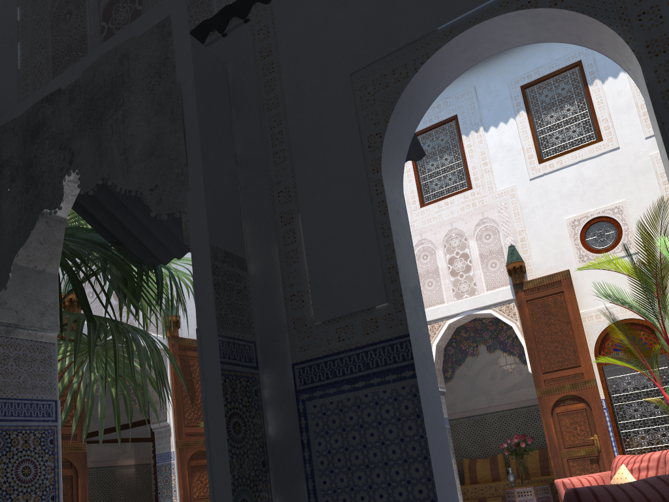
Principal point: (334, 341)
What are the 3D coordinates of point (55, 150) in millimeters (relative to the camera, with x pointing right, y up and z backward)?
(-1060, 724, -2172)

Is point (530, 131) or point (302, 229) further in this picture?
point (530, 131)

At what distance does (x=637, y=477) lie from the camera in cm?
441

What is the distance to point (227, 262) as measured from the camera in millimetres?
1887

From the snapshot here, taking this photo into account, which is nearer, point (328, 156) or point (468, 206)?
point (328, 156)

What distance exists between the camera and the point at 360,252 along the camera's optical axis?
175cm

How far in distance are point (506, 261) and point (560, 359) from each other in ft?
3.90

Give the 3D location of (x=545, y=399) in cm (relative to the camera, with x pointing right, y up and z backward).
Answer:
(212, -58, -576)

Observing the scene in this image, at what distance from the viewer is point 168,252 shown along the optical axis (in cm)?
322

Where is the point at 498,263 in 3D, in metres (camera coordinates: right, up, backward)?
(1.79, 0.85, -6.25)

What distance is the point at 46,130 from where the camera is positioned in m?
2.21

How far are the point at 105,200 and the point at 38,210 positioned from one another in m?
0.81

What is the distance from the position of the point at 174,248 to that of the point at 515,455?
511 centimetres

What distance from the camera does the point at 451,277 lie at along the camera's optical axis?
6.51 meters

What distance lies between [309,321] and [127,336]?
4.66 feet

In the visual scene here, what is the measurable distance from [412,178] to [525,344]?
2459mm

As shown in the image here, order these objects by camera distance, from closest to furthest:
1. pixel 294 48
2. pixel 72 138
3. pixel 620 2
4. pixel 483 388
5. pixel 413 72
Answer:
pixel 620 2
pixel 413 72
pixel 294 48
pixel 72 138
pixel 483 388

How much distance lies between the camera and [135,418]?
9085 mm

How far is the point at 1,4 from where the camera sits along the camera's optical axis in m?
3.12

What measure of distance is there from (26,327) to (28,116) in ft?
2.79

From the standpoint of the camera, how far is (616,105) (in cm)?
584

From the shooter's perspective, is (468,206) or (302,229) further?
(468,206)

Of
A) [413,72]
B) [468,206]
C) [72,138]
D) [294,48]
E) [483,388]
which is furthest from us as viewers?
[483,388]
